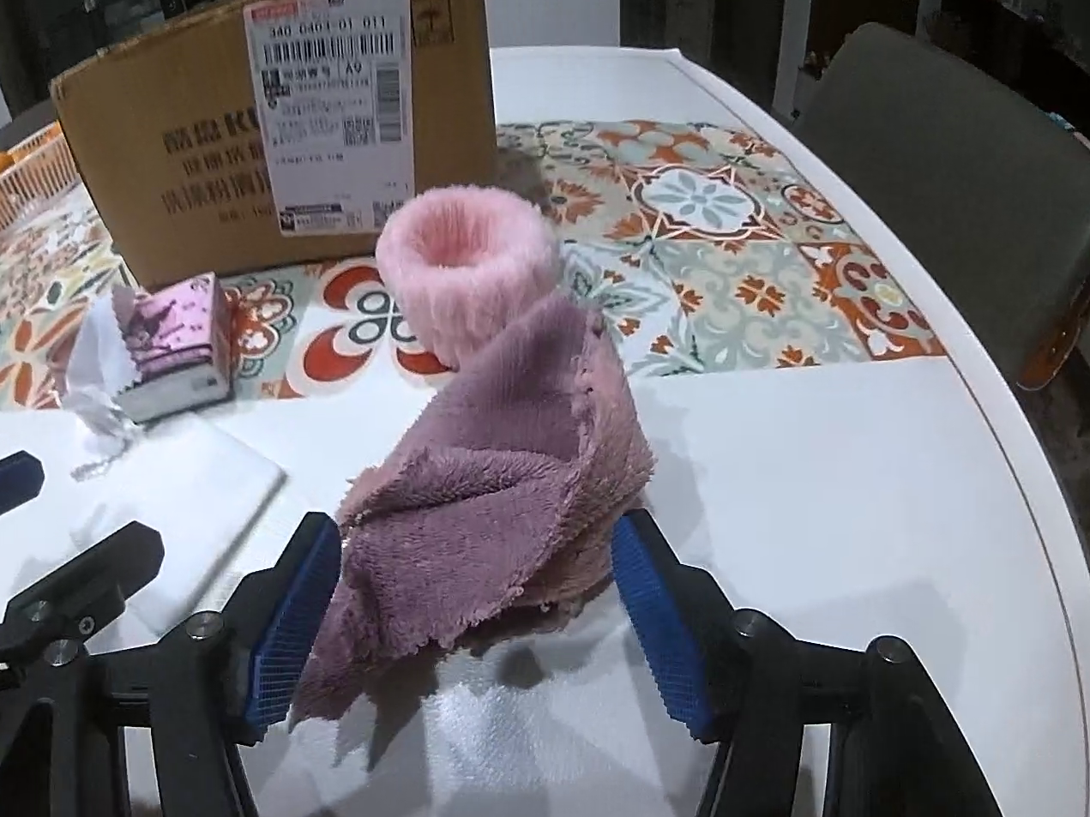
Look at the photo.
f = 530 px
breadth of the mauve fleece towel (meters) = 0.056
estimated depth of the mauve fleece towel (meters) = 0.127
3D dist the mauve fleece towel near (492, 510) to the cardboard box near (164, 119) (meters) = 0.234
